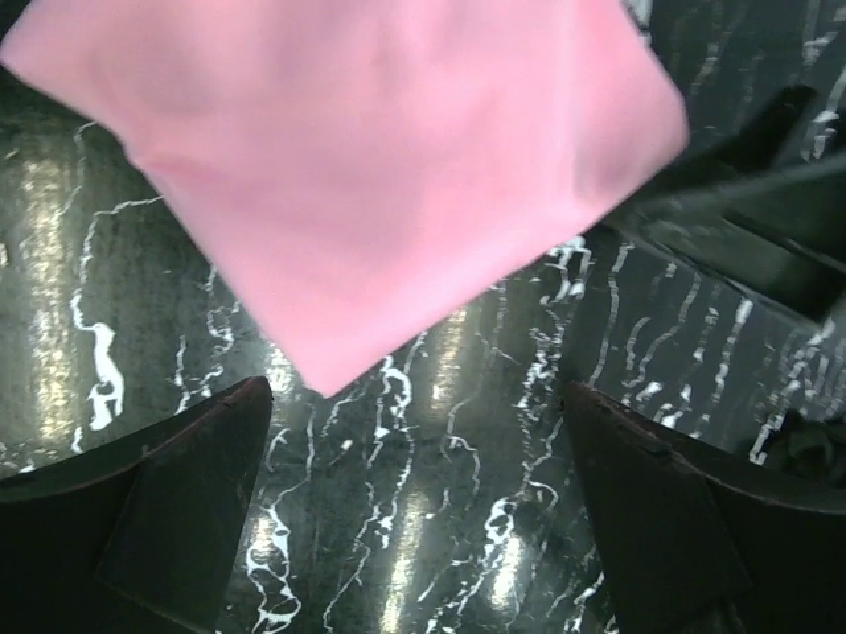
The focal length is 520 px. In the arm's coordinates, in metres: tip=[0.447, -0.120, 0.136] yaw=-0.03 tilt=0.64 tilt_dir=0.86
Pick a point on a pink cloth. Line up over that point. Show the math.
Pink cloth: at (368, 159)
Going straight down, the gripper lands at: (337, 301)
Error right in the image ≈ 0.015 m
Error up in the image ≈ 0.056 m
Image right, in the arm's axes = (cos(yaw), sin(yaw)) = (cos(-0.03), sin(-0.03)) = (1.000, -0.030)
Image up, in the arm's axes = (-sin(yaw), cos(yaw)) = (0.030, 1.000)
Move = error right × image right + error up × image up = 0.015 × (1.000, -0.030) + 0.056 × (0.030, 1.000) = (0.017, 0.056) m
Target = tip + move = (0.447, -0.120) + (0.017, 0.056) = (0.464, -0.064) m
Distance to move = √(0.017² + 0.056²) = 0.059 m
Lined up to begin with (within 0.02 m)? 0.059 ≥ 0.02, so no
